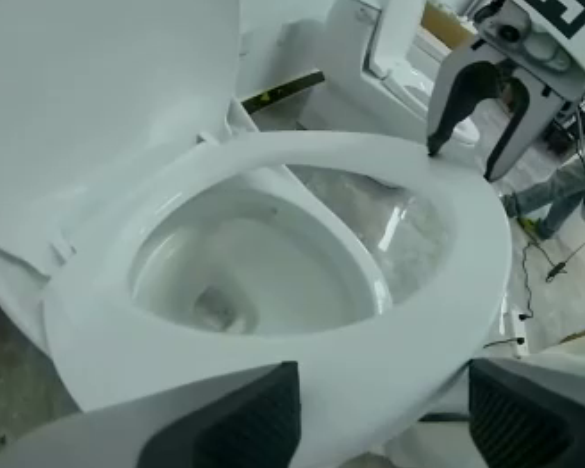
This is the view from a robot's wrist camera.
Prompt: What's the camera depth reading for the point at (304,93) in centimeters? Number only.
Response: 134.0

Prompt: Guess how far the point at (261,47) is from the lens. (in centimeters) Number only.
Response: 89.7

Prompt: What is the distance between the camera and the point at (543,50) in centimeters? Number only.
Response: 12.0

